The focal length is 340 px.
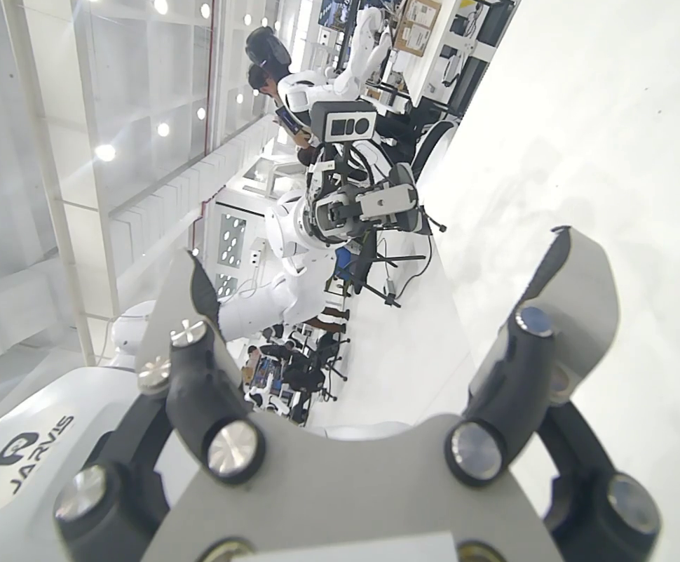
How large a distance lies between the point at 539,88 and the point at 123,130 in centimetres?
482.9

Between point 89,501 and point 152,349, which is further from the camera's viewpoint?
point 152,349

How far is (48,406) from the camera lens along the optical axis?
16.83 inches

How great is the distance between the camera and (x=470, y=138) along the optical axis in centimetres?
48.7

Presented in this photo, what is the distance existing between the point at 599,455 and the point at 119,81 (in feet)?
16.125

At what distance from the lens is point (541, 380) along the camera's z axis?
0.065 metres

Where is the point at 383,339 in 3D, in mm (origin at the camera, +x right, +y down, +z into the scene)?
(478, 533, 3195)

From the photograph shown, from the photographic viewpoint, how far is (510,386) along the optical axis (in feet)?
0.211

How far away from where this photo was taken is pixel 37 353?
4.333 m

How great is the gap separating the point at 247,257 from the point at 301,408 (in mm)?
2835

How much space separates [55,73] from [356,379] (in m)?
4.203

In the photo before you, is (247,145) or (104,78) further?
(247,145)

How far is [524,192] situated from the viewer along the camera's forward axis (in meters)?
0.319

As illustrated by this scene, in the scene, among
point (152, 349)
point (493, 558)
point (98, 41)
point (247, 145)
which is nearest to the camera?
point (493, 558)

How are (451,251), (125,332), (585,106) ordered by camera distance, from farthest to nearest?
(125,332), (451,251), (585,106)

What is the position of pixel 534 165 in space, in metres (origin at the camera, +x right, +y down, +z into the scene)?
(0.215, -0.126, 0.311)

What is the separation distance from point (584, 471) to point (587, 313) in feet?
0.108

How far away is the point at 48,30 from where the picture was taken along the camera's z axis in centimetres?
254.7

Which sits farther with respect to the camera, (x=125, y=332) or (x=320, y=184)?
(x=125, y=332)

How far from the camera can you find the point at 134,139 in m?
4.055

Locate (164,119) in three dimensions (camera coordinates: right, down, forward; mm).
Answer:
(-2450, -2310, 4371)

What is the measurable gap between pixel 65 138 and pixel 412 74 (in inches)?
137.39

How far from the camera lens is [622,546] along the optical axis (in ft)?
0.185
